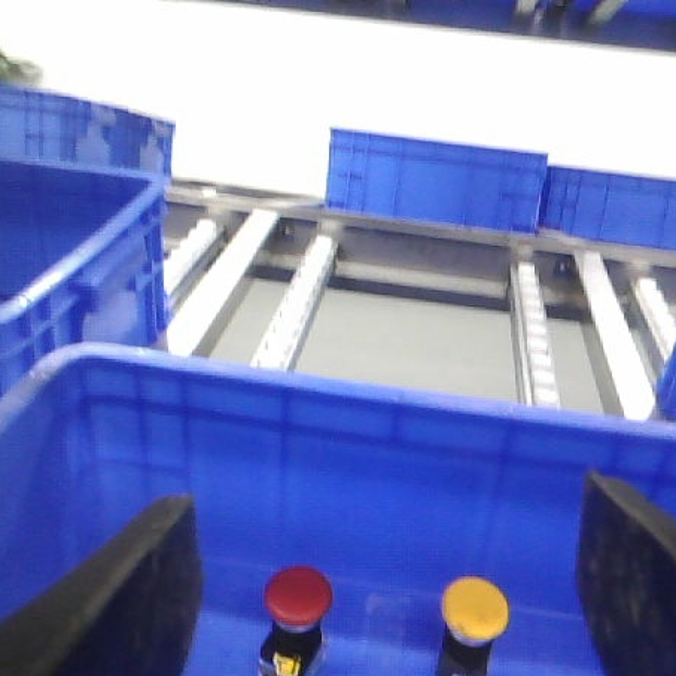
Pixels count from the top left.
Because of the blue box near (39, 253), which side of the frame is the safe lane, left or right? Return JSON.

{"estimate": "right"}

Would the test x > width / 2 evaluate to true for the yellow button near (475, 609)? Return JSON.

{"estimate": "yes"}

